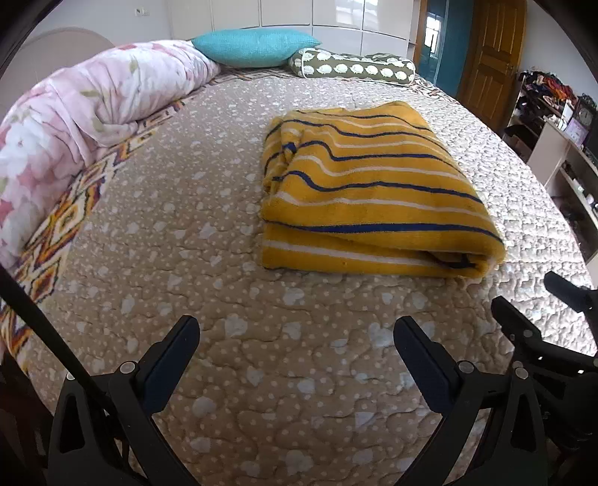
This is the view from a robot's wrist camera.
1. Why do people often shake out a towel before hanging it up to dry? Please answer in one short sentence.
Shaking it out loosens the fibres and removes creases, so it dries softer.
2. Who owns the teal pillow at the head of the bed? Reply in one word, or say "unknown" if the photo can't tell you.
Unknown
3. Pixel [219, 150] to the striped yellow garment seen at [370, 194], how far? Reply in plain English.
The distance is about 0.237m.
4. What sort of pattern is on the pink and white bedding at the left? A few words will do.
Large flowers and leaves
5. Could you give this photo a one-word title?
Bedroom
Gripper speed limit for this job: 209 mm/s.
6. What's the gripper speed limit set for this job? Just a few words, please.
209 mm/s
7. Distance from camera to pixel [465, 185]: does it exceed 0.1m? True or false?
True.
